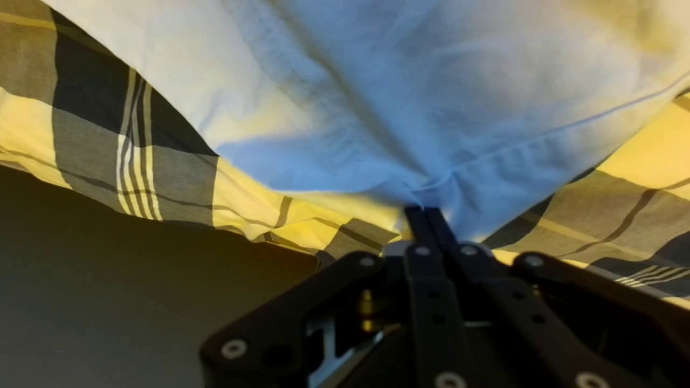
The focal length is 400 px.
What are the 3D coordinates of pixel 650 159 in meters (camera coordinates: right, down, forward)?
(0.267, -0.031, 0.349)

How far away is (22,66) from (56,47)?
45 millimetres

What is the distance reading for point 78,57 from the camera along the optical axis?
0.32 meters

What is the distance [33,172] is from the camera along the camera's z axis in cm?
44.3

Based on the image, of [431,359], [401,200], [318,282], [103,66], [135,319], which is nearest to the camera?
[431,359]

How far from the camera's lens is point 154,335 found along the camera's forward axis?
1115 millimetres

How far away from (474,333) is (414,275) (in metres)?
0.02

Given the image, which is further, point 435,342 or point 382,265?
point 382,265

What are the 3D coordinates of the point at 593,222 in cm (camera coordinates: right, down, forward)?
(24.9, 2.7, 40.3)

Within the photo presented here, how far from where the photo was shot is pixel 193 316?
1152 mm

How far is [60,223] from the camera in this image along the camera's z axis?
1.19 m

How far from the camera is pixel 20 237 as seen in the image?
1127mm

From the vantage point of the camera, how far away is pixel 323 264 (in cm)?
55.0

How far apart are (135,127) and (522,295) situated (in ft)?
1.21

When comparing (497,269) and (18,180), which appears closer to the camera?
(497,269)

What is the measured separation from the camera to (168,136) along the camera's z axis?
370 mm

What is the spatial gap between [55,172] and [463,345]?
485 mm

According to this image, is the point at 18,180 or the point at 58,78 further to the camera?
the point at 18,180

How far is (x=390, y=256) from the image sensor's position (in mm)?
134

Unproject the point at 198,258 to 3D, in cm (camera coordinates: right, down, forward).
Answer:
(-46.0, 19.5, 121.1)

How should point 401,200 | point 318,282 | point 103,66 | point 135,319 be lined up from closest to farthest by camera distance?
point 318,282 → point 401,200 → point 103,66 → point 135,319

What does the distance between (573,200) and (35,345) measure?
129.7 centimetres

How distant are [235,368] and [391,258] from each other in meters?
0.07
